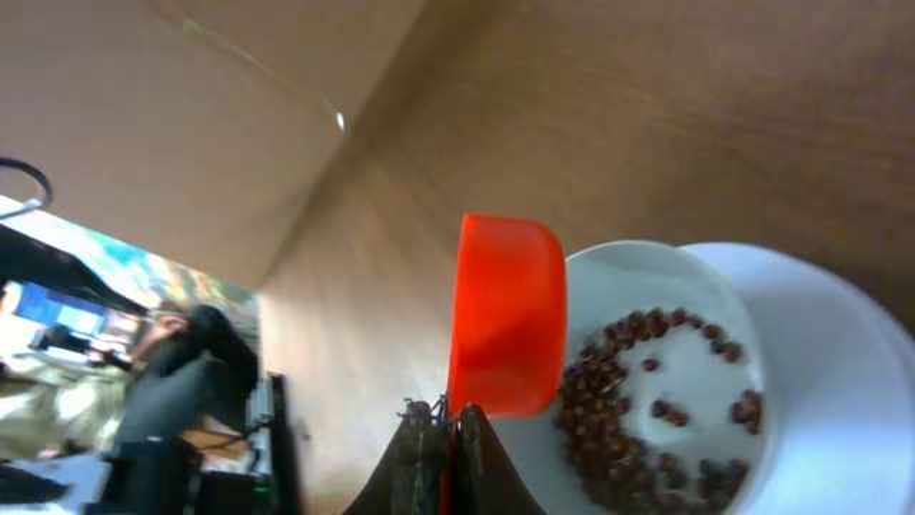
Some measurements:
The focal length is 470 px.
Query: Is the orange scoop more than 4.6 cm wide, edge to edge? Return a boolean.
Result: False
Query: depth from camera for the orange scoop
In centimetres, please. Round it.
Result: Its depth is about 11 cm.
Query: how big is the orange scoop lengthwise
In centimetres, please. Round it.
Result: About 5 cm, I think.
